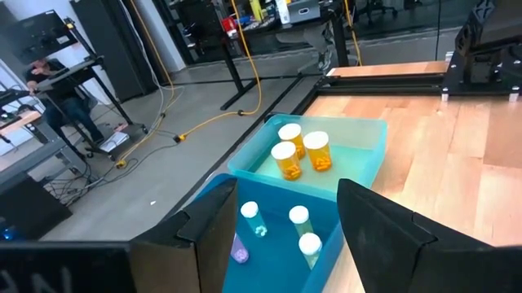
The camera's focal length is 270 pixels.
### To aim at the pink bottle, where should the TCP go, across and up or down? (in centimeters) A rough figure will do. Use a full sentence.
In the wrist camera view, aligning the jaws with the pink bottle takes a move of 5 centimetres left and 23 centimetres down.

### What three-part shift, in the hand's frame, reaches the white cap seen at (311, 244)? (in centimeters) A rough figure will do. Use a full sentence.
In gripper coordinates, the offset from the fingertips to the white cap seen at (311, 244) is 5 centimetres right, 17 centimetres down and 17 centimetres forward.

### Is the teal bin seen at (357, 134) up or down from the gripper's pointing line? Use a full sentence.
In the gripper's own frame, the vertical direction toward the teal bin seen at (357, 134) is down.

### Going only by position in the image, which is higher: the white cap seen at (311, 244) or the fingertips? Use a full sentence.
In the image, the fingertips appear higher than the white cap seen at (311, 244).

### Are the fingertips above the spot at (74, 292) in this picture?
Yes.

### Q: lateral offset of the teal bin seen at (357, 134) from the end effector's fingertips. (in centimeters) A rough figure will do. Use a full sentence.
With respect to the gripper tips, the lateral displacement of the teal bin seen at (357, 134) is 17 centimetres right.

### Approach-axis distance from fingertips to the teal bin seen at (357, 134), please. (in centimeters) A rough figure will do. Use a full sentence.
In the pointing direction, the distance still to close between the jaws and the teal bin seen at (357, 134) is 39 centimetres.

